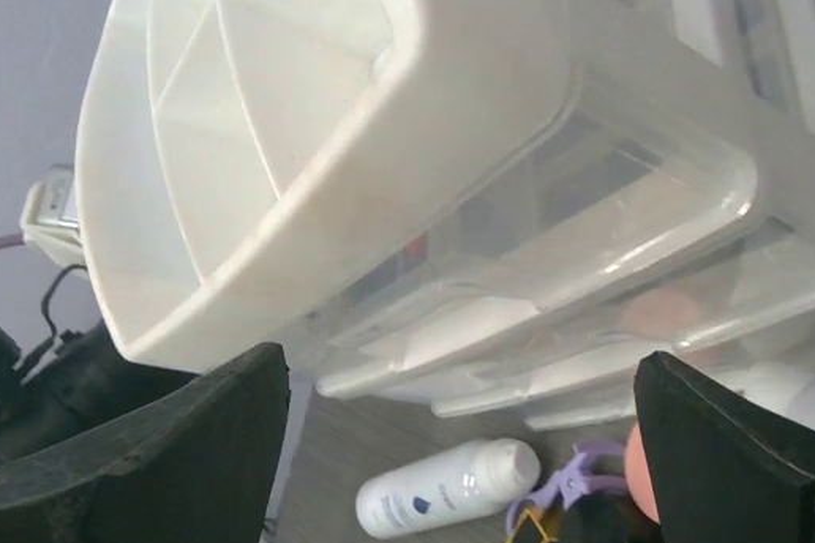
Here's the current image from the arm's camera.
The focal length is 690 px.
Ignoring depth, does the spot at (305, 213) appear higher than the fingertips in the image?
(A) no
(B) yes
(B)
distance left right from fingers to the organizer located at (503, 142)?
Right by 0.009 m
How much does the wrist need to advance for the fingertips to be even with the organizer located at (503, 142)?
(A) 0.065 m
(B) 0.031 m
(B)
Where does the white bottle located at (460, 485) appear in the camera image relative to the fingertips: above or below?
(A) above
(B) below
(B)
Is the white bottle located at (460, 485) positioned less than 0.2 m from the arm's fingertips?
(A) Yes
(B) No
(B)
